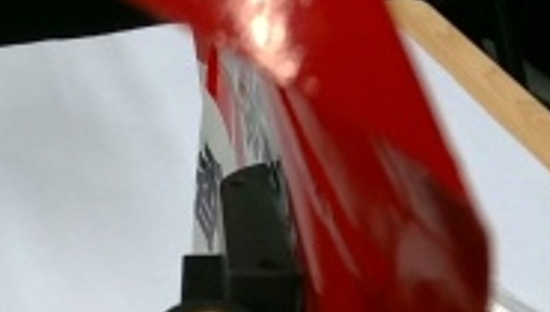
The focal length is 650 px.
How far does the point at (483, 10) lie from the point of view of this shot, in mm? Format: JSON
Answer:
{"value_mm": 1610}
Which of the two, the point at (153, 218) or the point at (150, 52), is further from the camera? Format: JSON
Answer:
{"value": "point at (150, 52)"}
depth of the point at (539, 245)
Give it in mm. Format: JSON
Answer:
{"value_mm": 446}
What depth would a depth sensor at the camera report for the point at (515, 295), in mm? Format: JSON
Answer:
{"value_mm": 412}
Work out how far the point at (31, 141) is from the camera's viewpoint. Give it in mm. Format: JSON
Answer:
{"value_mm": 465}
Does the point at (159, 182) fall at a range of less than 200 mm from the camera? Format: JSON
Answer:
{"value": false}
